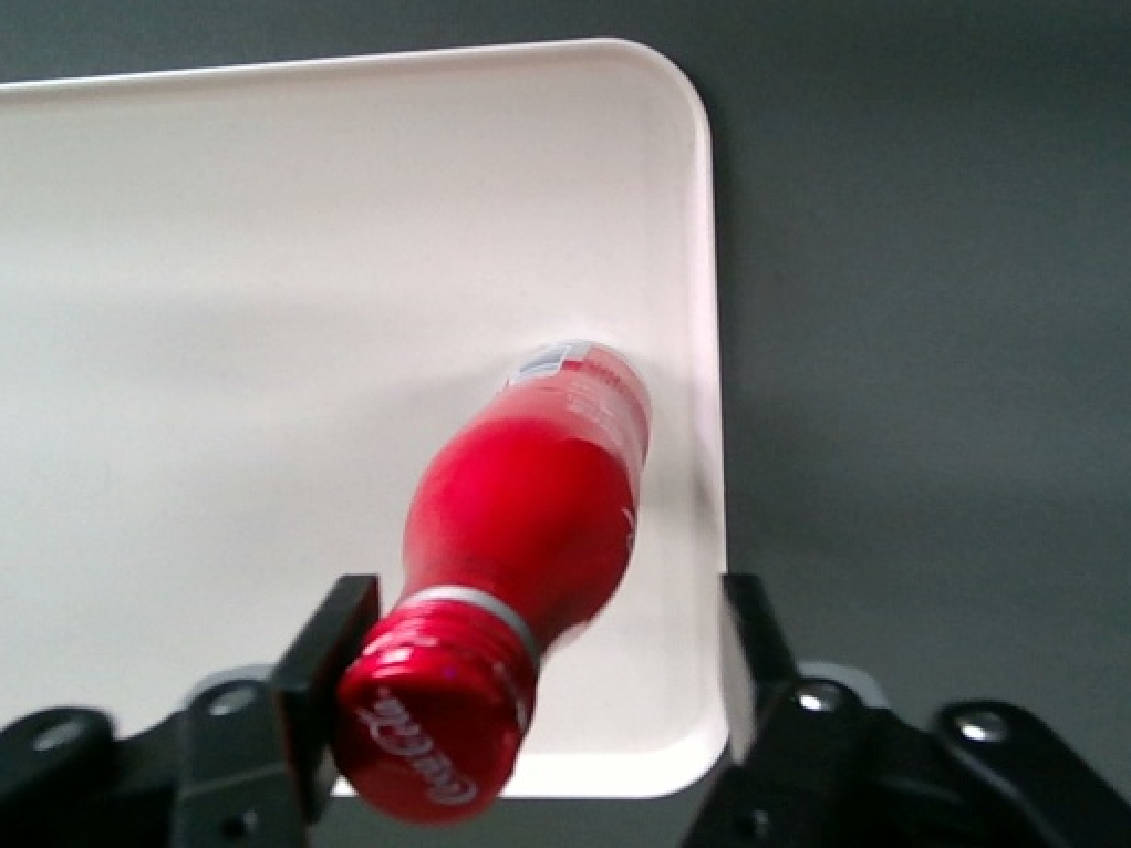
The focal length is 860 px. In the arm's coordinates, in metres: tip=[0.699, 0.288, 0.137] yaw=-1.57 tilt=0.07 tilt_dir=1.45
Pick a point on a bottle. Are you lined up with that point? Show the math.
Bottle: pixel (538, 516)
Going straight down, the gripper lands at: (538, 610)
Error right in the image ≈ 0.001 m
Error up in the image ≈ 0.020 m
Image right, in the arm's axes = (cos(yaw), sin(yaw)) = (cos(-1.57), sin(-1.57)) = (0.001, -1.000)
Image up, in the arm's axes = (-sin(yaw), cos(yaw)) = (1.000, 0.001)
Move = error right × image right + error up × image up = 0.001 × (0.001, -1.000) + 0.020 × (1.000, 0.001) = (0.020, -0.001) m
Target = tip + move = (0.699, 0.288) + (0.020, -0.001) = (0.719, 0.287) m
Distance to move = √(0.020² + (-0.001)²) = 0.02002 m
Lined up (within 0.02 m)? 0.02002 ≥ 0.02, so no
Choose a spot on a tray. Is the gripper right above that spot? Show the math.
Tray: pixel (206, 342)
Going straight down, the gripper lands at: (538, 610)
Error right in the image ≈ -0.141 m
Error up in the image ≈ 0.028 m
Image right, in the arm's axes = (cos(yaw), sin(yaw)) = (cos(-1.57), sin(-1.57)) = (0.001, -1.000)
Image up, in the arm's axes = (-sin(yaw), cos(yaw)) = (1.000, 0.001)
Move = error right × image right + error up × image up = -0.141 × (0.001, -1.000) + 0.028 × (1.000, 0.001) = (0.028, 0.141) m
Target = tip + move = (0.699, 0.288) + (0.028, 0.141) = (0.727, 0.429) m
Distance to move = √(0.028² + 0.141²) = 0.144 m
Lined up (within 0.02 m)? 0.144 ≥ 0.02, so no
